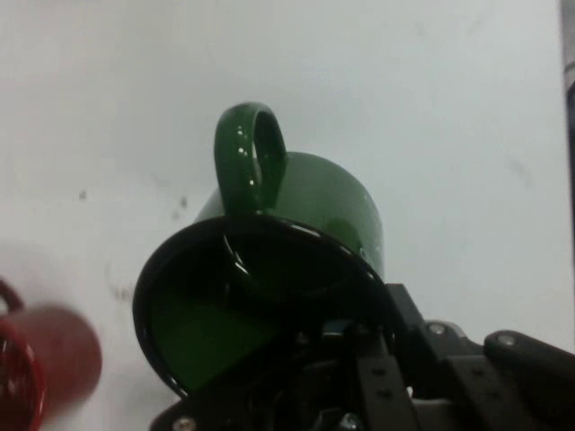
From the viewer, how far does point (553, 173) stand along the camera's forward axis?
0.39m

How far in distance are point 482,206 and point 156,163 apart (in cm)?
25.0

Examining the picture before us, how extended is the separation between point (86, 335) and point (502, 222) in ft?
1.06

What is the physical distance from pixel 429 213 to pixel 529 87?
11.5cm

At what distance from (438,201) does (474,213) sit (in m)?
0.03

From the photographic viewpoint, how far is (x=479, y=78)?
0.40 metres

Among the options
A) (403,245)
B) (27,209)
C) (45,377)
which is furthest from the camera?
(27,209)

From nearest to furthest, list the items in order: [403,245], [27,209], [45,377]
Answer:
[45,377] < [403,245] < [27,209]

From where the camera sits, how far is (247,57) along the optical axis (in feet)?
1.39

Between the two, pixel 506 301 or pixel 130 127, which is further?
pixel 130 127

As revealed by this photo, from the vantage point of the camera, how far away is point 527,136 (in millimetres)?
393

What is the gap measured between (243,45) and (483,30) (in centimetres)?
18.0

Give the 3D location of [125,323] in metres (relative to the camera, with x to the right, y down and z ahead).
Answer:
(-0.128, 0.086, 0.432)

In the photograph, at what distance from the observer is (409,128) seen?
406mm

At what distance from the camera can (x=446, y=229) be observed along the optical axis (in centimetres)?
39.8

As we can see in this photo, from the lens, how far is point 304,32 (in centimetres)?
42.0

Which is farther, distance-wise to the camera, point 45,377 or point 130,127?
point 130,127

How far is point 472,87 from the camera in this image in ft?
1.31

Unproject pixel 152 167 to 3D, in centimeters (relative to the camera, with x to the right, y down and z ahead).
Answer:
(-10.8, -3.8, 43.3)

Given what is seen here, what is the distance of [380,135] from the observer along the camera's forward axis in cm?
40.8

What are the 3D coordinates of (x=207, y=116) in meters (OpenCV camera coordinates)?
(-0.063, -0.078, 0.428)

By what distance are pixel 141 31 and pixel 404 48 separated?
208 millimetres
